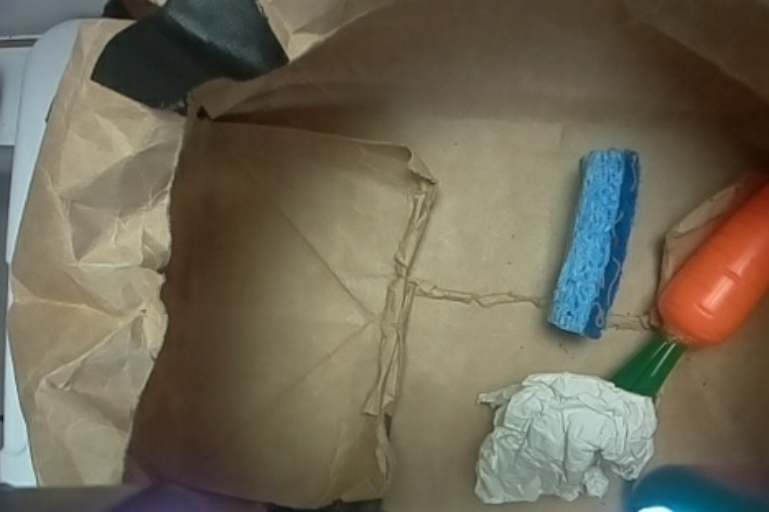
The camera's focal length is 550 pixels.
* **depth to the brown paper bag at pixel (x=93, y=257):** 118 millimetres.
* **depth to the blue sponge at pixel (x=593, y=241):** 191 millimetres.
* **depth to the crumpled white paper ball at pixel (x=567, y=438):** 180 millimetres.
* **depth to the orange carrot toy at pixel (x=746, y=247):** 187 millimetres.
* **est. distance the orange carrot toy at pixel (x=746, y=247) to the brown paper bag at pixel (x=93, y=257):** 204 millimetres.
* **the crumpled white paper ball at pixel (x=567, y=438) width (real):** 57 millimetres.
